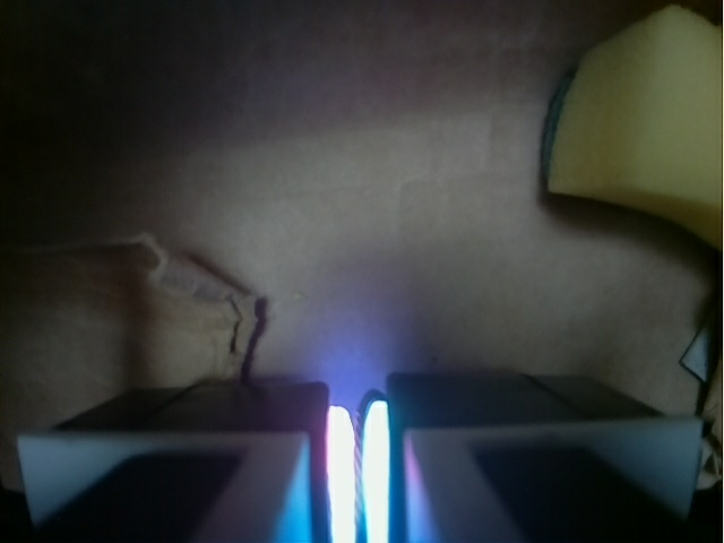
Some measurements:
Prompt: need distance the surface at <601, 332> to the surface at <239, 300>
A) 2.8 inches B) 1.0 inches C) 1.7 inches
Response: A

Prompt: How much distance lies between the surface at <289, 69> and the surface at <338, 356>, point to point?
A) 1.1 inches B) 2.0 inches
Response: B

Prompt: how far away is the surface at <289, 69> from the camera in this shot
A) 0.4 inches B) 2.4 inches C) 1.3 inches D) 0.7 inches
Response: B

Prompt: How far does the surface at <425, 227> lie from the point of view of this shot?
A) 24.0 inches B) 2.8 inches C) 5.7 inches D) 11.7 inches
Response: B

